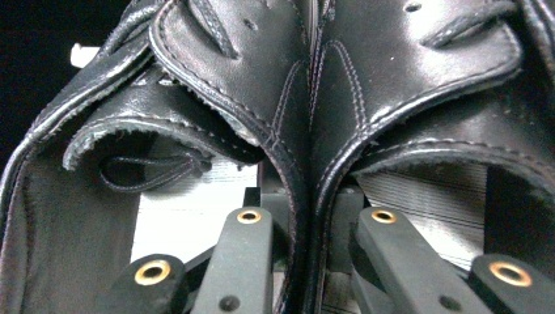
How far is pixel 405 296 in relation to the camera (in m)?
0.050

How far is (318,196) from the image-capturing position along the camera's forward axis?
0.080m

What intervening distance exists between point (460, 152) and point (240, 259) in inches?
2.08

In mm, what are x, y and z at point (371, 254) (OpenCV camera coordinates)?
(22, 23, 66)

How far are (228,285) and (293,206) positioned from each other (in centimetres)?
3.1

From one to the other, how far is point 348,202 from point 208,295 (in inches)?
1.80

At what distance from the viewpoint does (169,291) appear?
0.053 meters

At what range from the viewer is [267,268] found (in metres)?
0.056

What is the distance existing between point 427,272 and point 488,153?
3.0cm

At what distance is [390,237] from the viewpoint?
0.213 feet

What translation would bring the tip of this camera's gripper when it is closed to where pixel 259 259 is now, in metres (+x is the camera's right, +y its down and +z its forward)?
(-0.012, 0.015, -0.054)

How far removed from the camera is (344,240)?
0.082 m

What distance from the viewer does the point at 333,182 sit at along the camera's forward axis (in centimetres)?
7.7

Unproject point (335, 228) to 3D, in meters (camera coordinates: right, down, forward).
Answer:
(0.017, 0.021, 0.082)

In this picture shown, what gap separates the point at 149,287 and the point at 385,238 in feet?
0.165

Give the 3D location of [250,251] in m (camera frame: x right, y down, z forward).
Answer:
(-0.006, 0.020, 0.061)

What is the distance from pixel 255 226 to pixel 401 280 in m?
0.033

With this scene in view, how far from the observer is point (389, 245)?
0.062 metres

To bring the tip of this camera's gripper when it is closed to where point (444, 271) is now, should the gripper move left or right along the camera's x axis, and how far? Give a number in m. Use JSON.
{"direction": "right", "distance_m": 0.024}

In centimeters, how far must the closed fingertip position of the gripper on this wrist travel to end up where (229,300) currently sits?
6.8

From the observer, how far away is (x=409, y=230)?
6.7cm
